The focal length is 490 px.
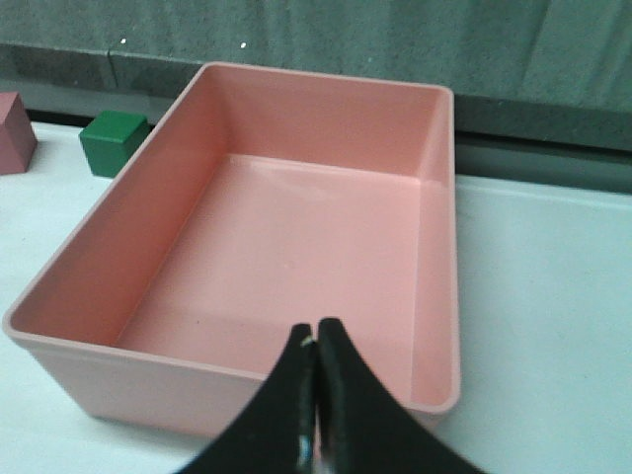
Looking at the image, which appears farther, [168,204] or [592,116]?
[592,116]

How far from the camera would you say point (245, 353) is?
359mm

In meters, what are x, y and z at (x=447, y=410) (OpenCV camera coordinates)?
(0.063, 0.086, 0.229)

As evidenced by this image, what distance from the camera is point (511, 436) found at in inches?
12.82

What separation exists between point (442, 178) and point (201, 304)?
217mm

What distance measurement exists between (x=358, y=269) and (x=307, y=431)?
0.35 m

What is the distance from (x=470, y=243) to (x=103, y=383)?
12.96 inches

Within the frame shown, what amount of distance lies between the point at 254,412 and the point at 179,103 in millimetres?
388

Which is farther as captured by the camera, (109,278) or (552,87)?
(552,87)

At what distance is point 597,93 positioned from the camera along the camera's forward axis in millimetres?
474

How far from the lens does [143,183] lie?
1.234ft

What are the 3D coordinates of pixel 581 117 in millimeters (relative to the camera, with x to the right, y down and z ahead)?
(251, -102, 460)

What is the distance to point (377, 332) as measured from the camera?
1.238 feet

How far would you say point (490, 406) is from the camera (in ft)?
1.12

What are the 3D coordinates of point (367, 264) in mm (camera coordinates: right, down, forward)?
(49, 34, 428)

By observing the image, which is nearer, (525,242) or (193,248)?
(193,248)

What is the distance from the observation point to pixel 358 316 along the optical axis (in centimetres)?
38.7

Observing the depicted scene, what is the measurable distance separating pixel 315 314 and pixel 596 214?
313 millimetres

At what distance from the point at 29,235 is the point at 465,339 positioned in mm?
387

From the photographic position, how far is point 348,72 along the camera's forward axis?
1.595ft

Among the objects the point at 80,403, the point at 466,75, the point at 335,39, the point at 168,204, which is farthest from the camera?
the point at 335,39

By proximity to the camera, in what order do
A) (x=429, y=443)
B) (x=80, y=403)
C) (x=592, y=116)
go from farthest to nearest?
(x=592, y=116), (x=80, y=403), (x=429, y=443)

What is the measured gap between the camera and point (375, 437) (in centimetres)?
6.8
